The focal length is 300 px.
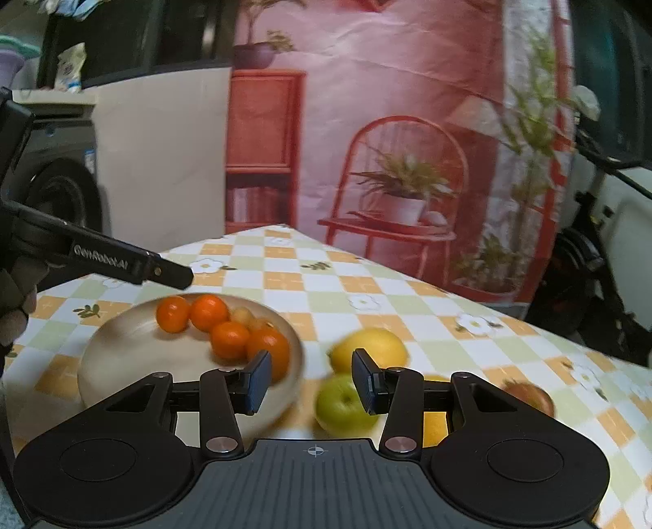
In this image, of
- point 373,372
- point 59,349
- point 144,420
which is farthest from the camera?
point 59,349

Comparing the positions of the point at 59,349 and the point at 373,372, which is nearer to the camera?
the point at 373,372

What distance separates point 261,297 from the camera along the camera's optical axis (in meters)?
0.379

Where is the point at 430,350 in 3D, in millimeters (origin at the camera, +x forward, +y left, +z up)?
(307, -128, -71)

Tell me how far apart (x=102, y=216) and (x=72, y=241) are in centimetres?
117.3

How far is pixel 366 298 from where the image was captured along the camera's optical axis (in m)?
0.403

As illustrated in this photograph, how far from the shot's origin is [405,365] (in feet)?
0.738

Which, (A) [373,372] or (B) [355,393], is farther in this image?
(B) [355,393]

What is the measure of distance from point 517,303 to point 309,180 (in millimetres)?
972

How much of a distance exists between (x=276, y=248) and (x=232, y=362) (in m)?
0.314

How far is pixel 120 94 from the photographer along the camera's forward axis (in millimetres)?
872

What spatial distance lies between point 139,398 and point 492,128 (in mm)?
1081

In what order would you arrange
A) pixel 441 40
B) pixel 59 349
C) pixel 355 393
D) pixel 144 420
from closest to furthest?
pixel 144 420 < pixel 355 393 < pixel 59 349 < pixel 441 40

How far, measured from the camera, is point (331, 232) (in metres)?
0.907

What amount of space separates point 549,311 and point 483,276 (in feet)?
1.390

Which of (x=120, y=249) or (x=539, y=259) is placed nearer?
(x=120, y=249)

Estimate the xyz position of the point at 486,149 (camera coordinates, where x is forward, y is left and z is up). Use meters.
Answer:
(0.798, -0.563, 0.438)

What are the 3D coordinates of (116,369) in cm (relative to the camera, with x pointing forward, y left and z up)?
(21.9, 17.1, -7.4)

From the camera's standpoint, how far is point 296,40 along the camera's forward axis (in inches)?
24.94

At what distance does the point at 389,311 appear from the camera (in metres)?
0.379

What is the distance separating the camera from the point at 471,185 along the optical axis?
2.803 ft

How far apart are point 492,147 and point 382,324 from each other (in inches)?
32.98

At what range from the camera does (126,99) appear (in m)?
0.886
